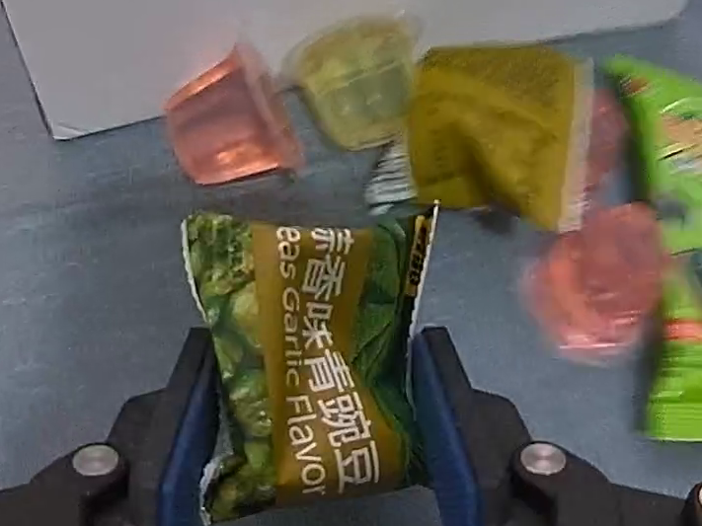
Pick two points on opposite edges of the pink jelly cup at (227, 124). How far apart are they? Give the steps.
Actual size ≈ 3.3 cm
Edges: (206, 69), (248, 179)
Apparent size = √((248 − 206)² + (179 − 69)²) = 118 px
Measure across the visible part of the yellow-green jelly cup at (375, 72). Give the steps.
Actual size ≈ 3.9 cm
Edges: (311, 115), (416, 45)
Apparent size = √((416 − 311)² + (115 − 45)²) = 126 px
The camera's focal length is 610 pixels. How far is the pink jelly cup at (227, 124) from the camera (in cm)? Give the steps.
Depth = focal length × actual size / apparent size = 610 × 3.3 / 118 = 17.1 cm
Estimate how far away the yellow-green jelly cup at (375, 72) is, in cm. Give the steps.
Depth = focal length × actual size / apparent size = 610 × 3.9 / 126 = 18.9 cm
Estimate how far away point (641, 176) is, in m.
0.20
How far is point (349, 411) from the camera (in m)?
0.10
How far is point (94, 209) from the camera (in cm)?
17.3
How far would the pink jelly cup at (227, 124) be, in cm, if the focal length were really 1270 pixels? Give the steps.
Depth = focal length × actual size / apparent size = 1270 × 3.3 / 118 = 35.5 cm
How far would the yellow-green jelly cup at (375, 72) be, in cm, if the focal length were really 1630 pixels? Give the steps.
Depth = focal length × actual size / apparent size = 1630 × 3.9 / 126 = 50.5 cm
